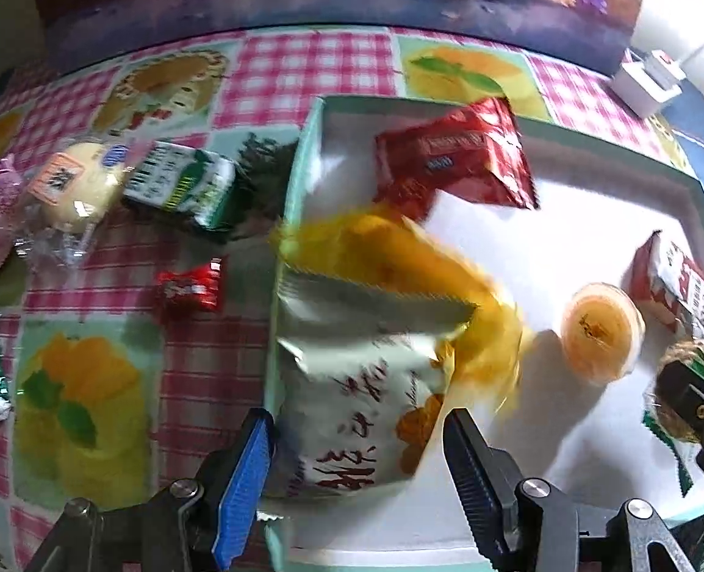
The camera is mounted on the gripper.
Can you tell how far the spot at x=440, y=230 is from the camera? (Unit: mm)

192

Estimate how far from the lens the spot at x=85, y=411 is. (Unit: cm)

15.6

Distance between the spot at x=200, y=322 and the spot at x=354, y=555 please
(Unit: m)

0.133

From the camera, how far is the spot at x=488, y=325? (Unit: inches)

5.4

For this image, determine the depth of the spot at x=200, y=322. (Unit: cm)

17.5

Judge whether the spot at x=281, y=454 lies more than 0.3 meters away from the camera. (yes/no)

No.

